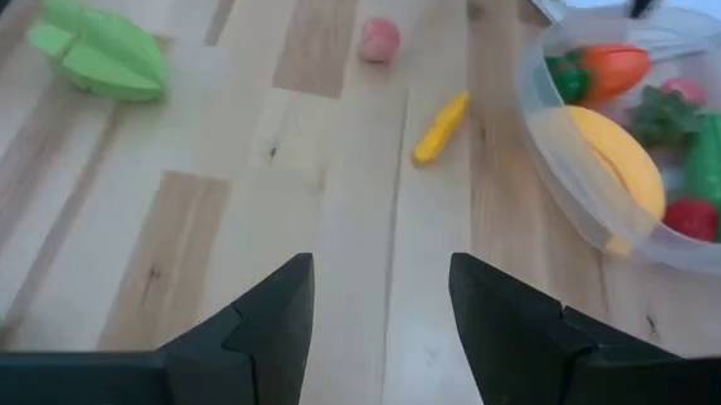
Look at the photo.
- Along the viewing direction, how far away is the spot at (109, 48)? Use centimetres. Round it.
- Approx. 22 cm
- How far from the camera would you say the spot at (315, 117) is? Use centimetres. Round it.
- Approx. 26 cm
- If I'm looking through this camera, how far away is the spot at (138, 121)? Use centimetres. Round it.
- Approx. 24 cm
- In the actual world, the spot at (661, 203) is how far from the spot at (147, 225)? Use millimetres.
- Approx. 273 mm
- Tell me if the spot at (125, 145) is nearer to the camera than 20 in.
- Yes
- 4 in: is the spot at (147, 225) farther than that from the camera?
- Yes
